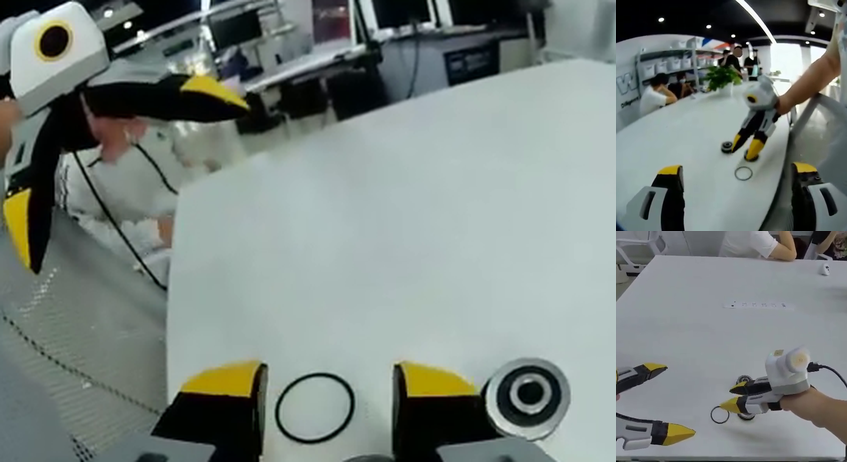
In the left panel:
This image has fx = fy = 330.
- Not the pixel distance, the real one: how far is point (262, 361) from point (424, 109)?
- ~48.0 cm
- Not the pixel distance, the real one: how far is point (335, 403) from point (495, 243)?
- ~15.8 cm
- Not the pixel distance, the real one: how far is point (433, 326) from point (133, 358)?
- ~21.6 cm
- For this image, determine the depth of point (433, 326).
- 18.0 cm from the camera.
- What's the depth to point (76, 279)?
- I'd say 21.4 cm.
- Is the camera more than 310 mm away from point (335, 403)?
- nope
